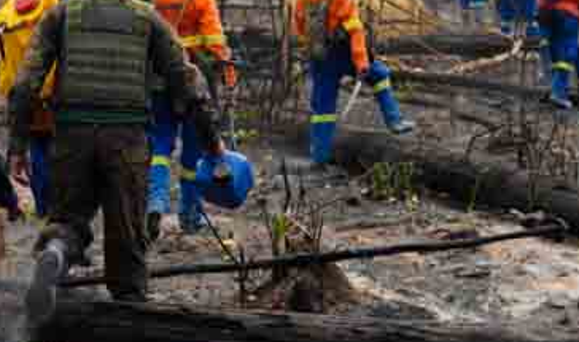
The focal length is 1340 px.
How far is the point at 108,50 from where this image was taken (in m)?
5.09

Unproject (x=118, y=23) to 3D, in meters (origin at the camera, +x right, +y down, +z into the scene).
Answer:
(-0.66, -0.57, 5.12)

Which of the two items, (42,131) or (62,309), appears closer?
(62,309)

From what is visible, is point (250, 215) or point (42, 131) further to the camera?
point (250, 215)

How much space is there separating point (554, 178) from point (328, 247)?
1.63 meters

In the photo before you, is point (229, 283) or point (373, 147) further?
point (373, 147)

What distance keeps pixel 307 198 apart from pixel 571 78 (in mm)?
5084

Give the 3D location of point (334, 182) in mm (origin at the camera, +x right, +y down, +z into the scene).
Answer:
(313, 77, 9329)

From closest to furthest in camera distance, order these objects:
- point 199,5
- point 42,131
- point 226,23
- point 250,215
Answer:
point 42,131, point 199,5, point 250,215, point 226,23

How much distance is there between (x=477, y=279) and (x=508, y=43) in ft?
27.9

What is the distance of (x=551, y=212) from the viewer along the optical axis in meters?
7.80

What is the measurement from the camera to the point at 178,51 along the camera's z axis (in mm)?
5320

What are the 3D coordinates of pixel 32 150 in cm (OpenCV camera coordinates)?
(-120, -10, 620)

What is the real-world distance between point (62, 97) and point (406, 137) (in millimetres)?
5041

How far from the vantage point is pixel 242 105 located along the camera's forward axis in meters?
11.5

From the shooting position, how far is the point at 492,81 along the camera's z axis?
13165 mm

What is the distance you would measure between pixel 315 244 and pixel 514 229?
2.19 metres

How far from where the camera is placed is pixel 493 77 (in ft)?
47.7

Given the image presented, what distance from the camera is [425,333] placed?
4.69 meters

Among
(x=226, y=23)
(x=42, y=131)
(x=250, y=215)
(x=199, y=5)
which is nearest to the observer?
(x=42, y=131)

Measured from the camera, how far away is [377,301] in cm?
612

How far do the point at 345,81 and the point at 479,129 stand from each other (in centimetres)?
268

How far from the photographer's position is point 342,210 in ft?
27.8
